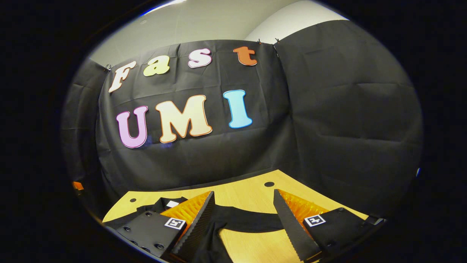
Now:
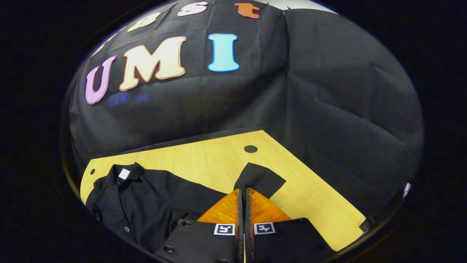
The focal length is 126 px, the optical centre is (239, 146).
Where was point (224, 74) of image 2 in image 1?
[242, 129]
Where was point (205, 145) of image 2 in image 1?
[235, 185]
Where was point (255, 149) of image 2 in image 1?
[273, 184]
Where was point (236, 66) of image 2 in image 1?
[250, 120]
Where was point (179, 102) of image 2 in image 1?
[211, 154]
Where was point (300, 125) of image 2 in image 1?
[311, 158]
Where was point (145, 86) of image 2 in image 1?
[182, 141]
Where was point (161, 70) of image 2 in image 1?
[193, 129]
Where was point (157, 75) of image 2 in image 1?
[191, 132]
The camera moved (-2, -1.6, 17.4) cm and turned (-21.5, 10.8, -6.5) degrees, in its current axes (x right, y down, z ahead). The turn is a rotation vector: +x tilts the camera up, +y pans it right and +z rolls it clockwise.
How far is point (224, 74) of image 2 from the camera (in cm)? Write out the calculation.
In image 1: (242, 129)
Lens distortion: too large to triangulate
Estimated depth ≈ 53.0 cm
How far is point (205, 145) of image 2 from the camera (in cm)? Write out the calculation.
In image 1: (235, 185)
Lens distortion: too large to triangulate
Estimated depth ≈ 50.3 cm
